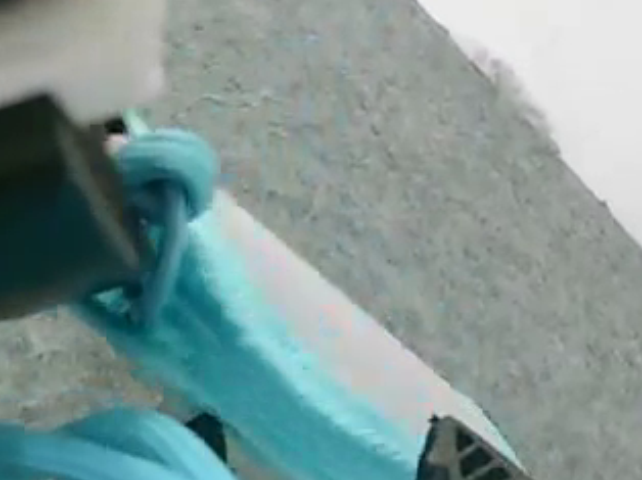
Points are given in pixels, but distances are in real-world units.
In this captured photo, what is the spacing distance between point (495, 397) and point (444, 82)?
168mm

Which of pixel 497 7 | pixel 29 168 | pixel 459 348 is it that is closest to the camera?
pixel 29 168

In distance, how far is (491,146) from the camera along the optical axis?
442 mm

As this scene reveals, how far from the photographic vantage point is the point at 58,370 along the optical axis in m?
0.28

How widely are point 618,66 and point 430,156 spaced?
0.361ft

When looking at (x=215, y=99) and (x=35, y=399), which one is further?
(x=215, y=99)

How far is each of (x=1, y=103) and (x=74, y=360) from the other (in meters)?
0.23

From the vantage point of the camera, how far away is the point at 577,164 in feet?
1.56

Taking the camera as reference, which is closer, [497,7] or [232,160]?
[232,160]

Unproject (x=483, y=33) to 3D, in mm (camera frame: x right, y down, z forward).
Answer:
(84, -107, 490)

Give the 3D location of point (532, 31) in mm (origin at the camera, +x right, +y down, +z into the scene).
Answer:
(106, -104, 475)

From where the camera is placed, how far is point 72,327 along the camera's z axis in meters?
0.29

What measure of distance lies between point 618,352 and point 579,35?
15.9cm

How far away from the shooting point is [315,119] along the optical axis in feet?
1.30

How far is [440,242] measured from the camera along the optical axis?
0.39m

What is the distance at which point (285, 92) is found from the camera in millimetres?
397

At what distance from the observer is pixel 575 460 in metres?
0.35

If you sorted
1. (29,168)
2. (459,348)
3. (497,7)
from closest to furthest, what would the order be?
(29,168) < (459,348) < (497,7)

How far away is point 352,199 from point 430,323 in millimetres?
60

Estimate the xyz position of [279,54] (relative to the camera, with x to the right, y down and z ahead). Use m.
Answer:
(-0.019, -0.082, 0.411)

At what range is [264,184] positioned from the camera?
362mm

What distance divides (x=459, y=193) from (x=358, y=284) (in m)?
0.08
